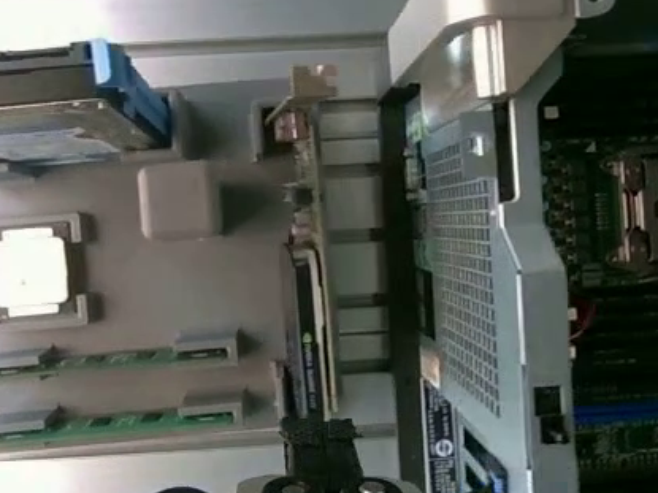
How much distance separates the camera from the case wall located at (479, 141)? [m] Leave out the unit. 0.232
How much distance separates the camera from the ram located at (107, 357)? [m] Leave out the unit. 0.358
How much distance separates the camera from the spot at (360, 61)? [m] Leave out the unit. 0.381
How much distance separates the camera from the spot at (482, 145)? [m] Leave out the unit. 0.232
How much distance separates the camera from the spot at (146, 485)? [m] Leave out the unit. 0.376
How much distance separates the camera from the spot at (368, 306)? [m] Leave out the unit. 0.387
